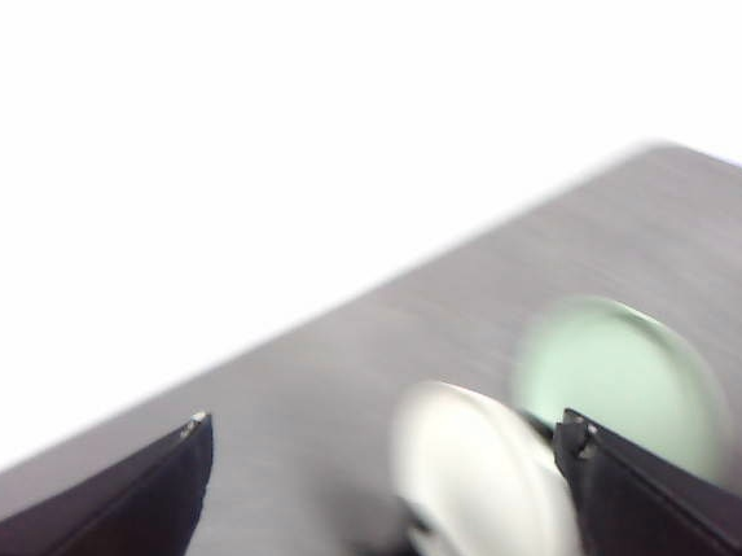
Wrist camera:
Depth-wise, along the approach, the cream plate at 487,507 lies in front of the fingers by 31 centimetres.
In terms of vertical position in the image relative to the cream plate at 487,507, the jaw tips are further up.
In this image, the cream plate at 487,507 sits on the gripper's right.
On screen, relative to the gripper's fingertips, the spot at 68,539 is lower.
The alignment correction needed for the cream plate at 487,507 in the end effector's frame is 9 centimetres right and 27 centimetres down.
